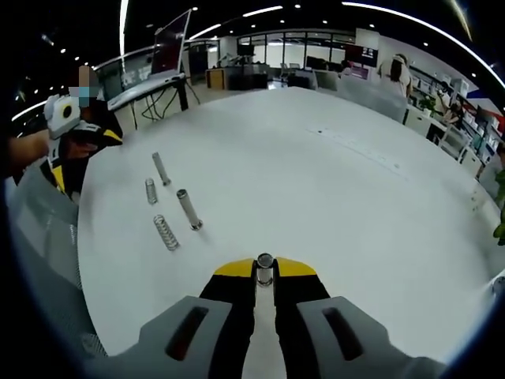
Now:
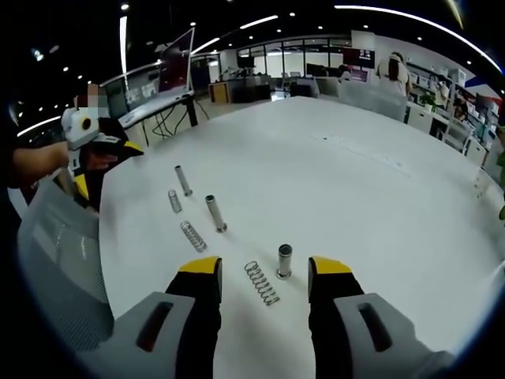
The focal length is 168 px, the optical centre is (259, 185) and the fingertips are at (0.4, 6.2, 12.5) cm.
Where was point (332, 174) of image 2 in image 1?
[326, 171]
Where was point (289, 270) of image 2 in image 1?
[269, 278]
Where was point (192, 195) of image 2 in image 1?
[170, 185]
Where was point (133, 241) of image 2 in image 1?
[108, 233]
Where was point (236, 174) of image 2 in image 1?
[219, 164]
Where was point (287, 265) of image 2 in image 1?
[268, 274]
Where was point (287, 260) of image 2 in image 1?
[268, 269]
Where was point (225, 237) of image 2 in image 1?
[200, 235]
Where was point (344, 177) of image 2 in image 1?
[338, 175]
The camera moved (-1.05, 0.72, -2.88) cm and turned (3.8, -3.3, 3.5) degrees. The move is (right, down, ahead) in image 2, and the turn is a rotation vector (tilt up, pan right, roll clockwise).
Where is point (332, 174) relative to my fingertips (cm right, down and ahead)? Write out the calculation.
Match in image 1: (326, 171)
Lens distortion: small
Without the rotation = (326, 171) rotated by (-3.8, 3.3, -3.5) degrees = (337, 178)
Parallax in x = 337 − 332 = 5 px, too small to triangulate
Depth ≈ 30.2 cm
Right of the camera ≈ 14.1 cm
Down from the camera ≈ -2.1 cm
From the fingertips = (right, down, depth) − fingertips = (14.1, -2.1, 30.2) − (0.4, 6.2, 12.5) = (13.7, -8.3, 17.7) cm
Between the fingers? no
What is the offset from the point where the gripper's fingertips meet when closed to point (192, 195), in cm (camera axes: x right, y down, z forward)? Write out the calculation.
Match in image 1: (170, 185)
Lens distortion: too large to triangulate
Depth ≈ 28.9 cm
Right of the camera ≈ -12.3 cm
Down from the camera ≈ 1.7 cm
From the fingertips = (right, down, depth) − fingertips = (-12.3, 1.7, 28.9) − (0.4, 6.2, 12.5) = (-12.7, -4.5, 16.4) cm
Between the fingers? no
